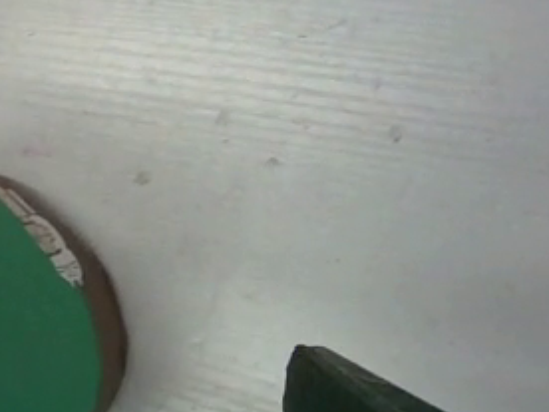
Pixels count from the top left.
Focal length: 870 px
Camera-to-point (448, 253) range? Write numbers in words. Eleven inches.
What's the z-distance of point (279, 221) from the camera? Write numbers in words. Eleven inches.
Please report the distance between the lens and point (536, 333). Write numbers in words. Eleven inches.
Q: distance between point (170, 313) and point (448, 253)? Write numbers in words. Three inches.
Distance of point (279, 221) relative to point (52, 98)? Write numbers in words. Four inches.
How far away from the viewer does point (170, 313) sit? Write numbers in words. Twelve inches.
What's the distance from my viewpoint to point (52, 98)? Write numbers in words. Twelve inches.
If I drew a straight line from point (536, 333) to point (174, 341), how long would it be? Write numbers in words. Four inches.
